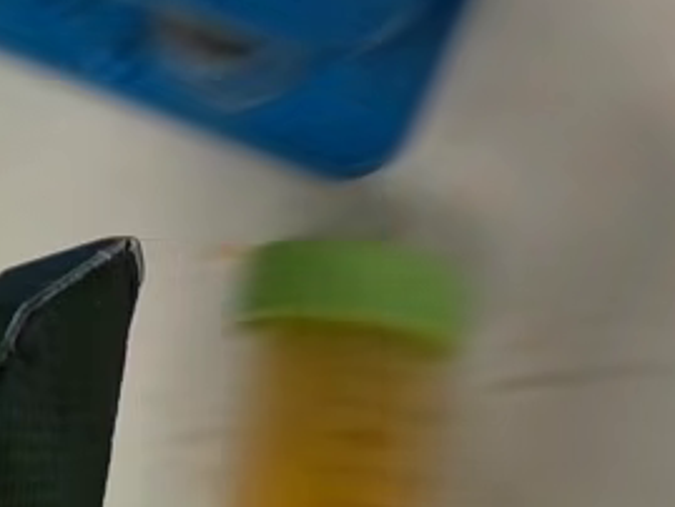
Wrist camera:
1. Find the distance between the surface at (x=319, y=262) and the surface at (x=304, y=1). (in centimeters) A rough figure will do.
roughly 4 cm
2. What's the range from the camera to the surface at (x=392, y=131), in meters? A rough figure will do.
Somewhere near 0.18 m.
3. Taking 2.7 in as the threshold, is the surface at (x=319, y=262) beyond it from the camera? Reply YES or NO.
YES
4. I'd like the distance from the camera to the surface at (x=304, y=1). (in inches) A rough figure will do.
I'd estimate 6 in.
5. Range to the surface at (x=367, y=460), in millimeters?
The camera is 144 mm from the surface at (x=367, y=460).
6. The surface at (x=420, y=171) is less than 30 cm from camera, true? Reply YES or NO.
YES
